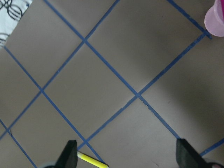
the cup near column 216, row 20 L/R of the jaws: Right.
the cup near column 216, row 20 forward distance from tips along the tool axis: 8.7in.
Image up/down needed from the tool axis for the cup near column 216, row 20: Up.
